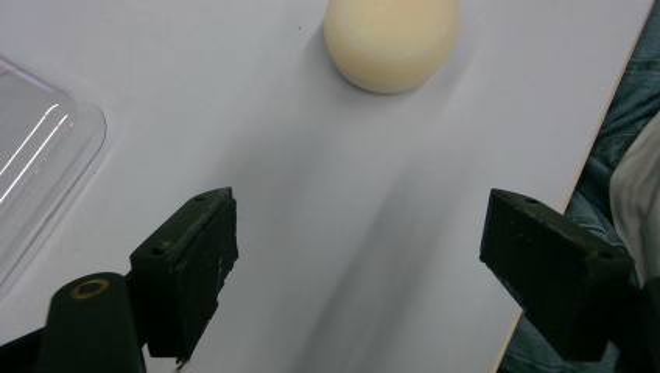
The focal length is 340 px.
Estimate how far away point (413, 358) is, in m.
0.16
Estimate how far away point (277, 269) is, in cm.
17.8
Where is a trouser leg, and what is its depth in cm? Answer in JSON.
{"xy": [615, 131], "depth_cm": 30.1}
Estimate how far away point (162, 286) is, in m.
0.06
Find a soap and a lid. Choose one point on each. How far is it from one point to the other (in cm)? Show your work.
Soap: at (389, 41), depth ≈ 15.9 cm
Lid: at (38, 165), depth ≈ 20.0 cm
Gap across the image ≈ 21.0 cm
Depth gap = 20.0 − 15.9 = 4.1 cm
Straight-line distance = √(gap across the image² + depth gap²) = √(21.0² + 4.1²) = 21.4 cm
